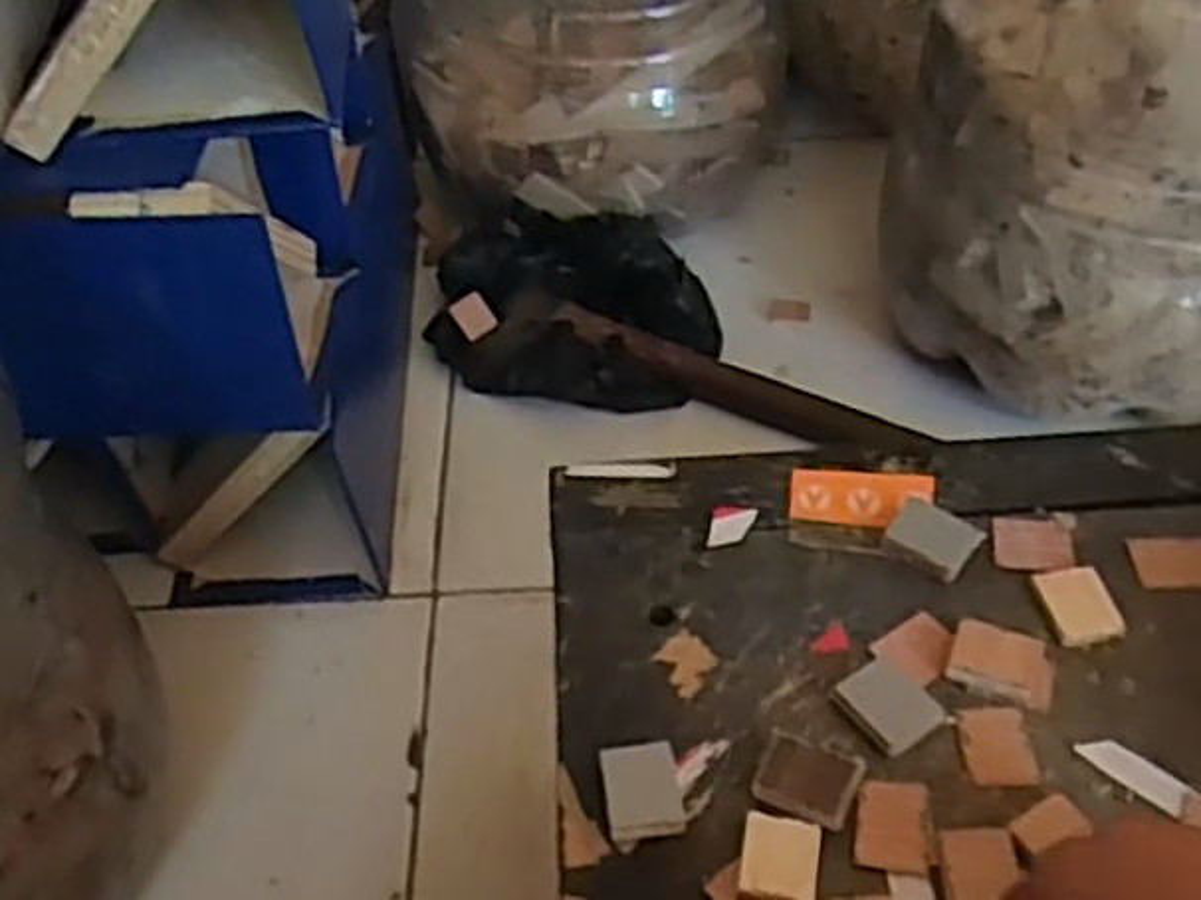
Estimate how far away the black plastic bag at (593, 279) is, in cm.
75.4
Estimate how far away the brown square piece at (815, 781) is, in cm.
34.3
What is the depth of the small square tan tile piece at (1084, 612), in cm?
37.9
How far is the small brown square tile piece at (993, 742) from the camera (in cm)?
35.1
